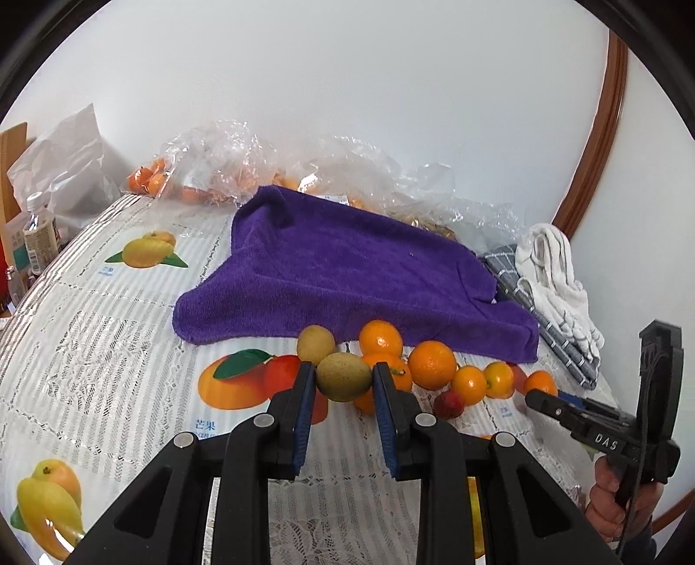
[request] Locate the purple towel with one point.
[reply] (348, 270)
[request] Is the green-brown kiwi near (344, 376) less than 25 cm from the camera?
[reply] Yes
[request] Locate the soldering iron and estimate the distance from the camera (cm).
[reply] No soldering iron visible
